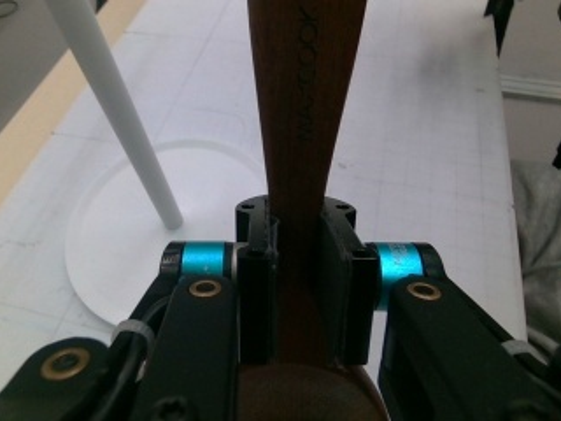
depth reading for the point at (202, 81) (metres): 0.476
the point at (125, 142) observed depth (metres): 0.250
nearest to cam (the point at (23, 302)|the point at (451, 104)): point at (23, 302)
